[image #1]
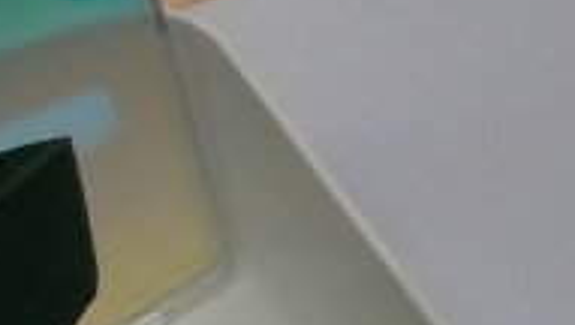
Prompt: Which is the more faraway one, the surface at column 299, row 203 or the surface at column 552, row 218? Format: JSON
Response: {"value": "surface at column 552, row 218"}

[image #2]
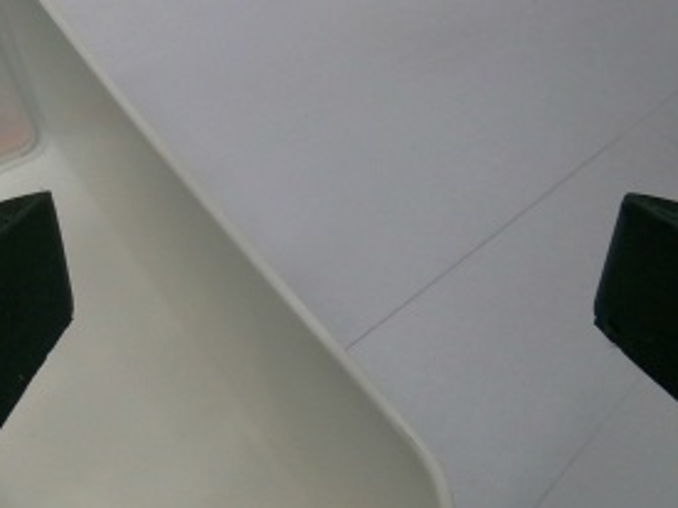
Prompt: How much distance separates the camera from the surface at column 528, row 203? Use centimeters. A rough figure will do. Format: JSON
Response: {"value_cm": 30}

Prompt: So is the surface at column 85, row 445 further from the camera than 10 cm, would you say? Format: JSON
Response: {"value": true}

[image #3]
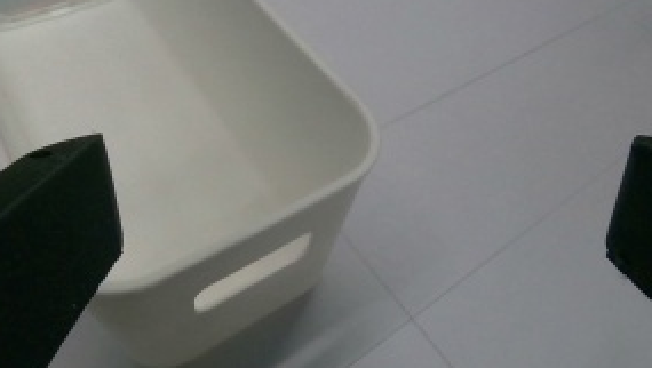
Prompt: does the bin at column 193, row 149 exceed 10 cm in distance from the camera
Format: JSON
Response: {"value": true}

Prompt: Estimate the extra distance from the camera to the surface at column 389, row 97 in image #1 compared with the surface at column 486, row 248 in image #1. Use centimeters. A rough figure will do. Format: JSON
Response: {"value_cm": 4}

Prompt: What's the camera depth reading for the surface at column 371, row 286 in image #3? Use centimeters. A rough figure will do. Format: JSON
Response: {"value_cm": 22}

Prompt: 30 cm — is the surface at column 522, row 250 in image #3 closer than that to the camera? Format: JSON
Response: {"value": true}

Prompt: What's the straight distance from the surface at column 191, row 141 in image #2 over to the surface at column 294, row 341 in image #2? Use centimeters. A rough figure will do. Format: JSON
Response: {"value_cm": 18}

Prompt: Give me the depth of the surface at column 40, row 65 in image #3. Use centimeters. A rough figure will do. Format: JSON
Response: {"value_cm": 27}

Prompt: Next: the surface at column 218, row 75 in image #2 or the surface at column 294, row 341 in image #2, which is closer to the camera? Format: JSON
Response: {"value": "surface at column 294, row 341 in image #2"}

